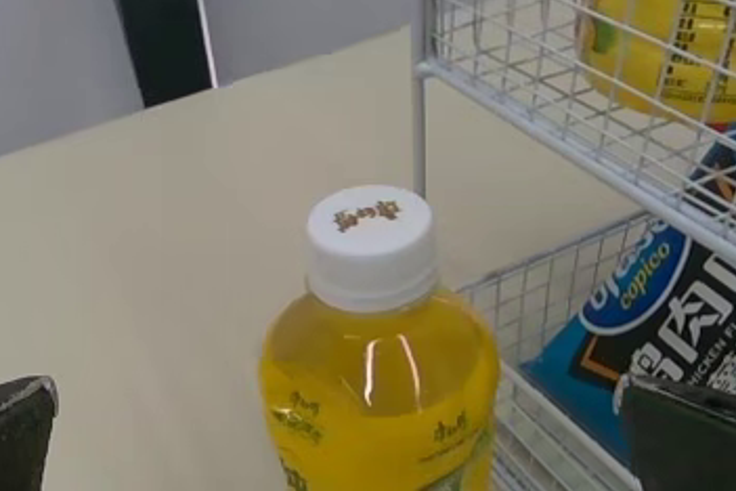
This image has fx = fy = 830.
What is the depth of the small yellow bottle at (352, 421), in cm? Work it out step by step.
Actual size: about 5.7 cm
Endpoints: (265, 413), (491, 434)
Size in pixels = sqrt((491 - 265)^2 + (434 - 413)^2) = 227 px
Distance from the camera = focal length * actual size / size in pixels = 830 * 5.7 / 227 = 20.8 cm
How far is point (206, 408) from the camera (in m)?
0.36
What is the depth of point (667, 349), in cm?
25.7
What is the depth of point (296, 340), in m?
0.21
